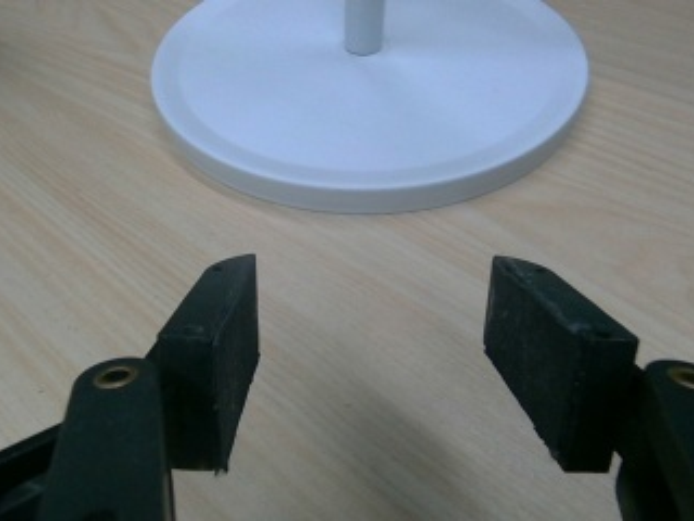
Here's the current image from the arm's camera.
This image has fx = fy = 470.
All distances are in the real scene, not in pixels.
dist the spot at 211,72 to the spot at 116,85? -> 5.6 cm
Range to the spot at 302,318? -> 15.3 cm
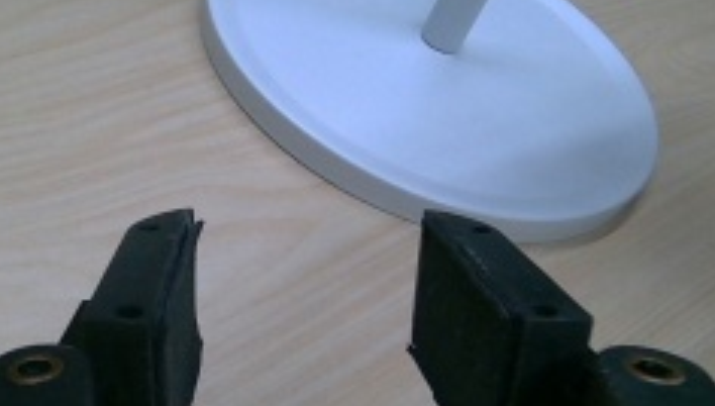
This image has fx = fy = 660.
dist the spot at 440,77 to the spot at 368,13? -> 4.6 cm
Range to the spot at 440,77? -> 28.8 cm
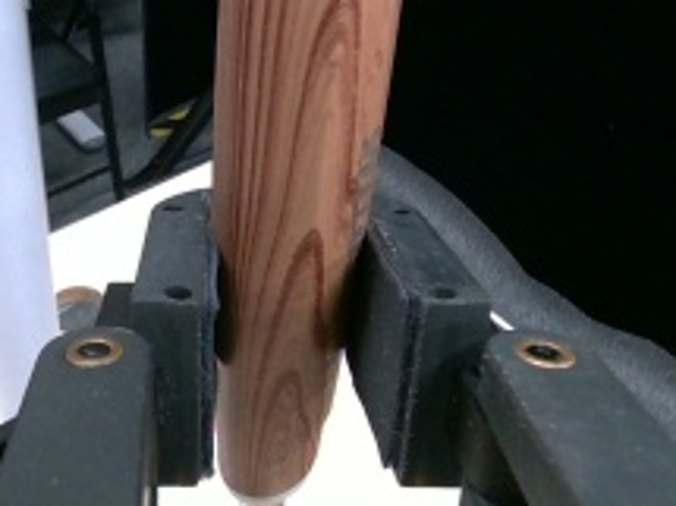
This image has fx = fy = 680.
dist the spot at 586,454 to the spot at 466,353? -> 2.3 cm
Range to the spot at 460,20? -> 128.5 cm
